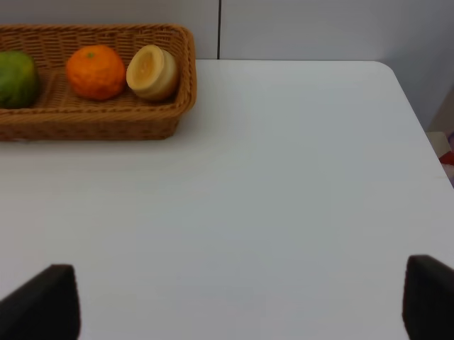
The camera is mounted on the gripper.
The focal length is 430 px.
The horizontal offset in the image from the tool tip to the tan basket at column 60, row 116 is 0.187m to the left.
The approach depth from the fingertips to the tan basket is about 0.368m.
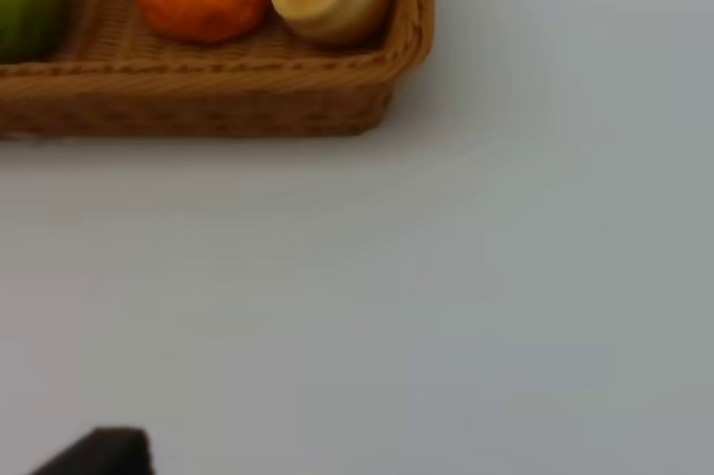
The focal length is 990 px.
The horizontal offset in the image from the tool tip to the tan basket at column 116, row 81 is 0.187m to the left.
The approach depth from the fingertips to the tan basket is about 0.368m.
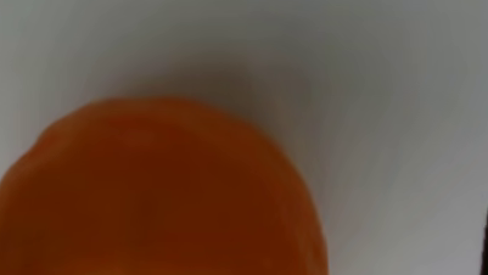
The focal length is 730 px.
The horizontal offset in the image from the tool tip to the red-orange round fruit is 0.007m to the left.
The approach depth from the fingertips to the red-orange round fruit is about 0.011m.
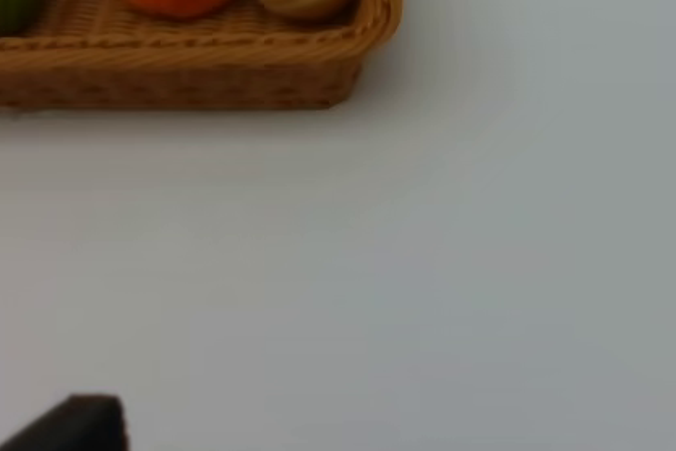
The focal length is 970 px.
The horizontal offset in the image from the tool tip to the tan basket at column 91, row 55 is 0.187m to the left.
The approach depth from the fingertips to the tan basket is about 0.368m.
